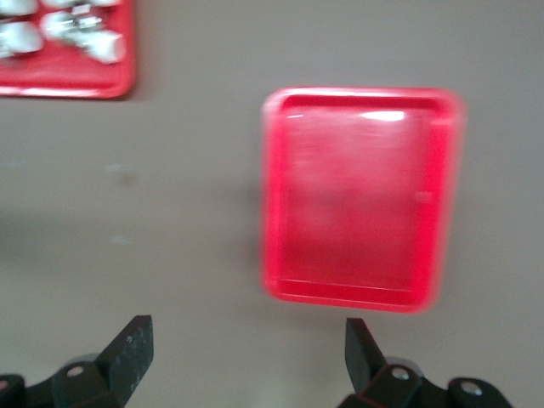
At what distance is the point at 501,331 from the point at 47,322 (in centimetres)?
84.4

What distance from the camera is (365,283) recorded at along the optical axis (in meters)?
0.54

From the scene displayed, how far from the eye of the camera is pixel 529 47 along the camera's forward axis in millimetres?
440

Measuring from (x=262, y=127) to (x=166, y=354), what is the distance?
46.9cm

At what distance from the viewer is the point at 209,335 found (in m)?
0.61

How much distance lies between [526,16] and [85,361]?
596 mm

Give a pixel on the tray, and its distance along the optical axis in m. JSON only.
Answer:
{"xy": [362, 195], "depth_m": 0.514}

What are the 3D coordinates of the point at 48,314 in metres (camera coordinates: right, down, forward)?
(-0.458, 0.221, 0.662)

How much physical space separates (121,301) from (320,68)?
0.55 meters

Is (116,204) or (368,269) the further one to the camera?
(116,204)

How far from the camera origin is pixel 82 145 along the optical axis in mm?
574

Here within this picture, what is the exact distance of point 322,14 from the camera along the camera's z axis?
0.47 metres

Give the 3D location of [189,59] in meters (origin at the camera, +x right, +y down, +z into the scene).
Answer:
(-0.132, -0.230, 0.514)

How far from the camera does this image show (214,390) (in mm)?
636

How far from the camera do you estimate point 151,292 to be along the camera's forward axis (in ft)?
2.01

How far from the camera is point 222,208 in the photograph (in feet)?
1.83

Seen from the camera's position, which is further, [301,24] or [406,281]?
[406,281]

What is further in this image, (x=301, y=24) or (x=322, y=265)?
(x=322, y=265)
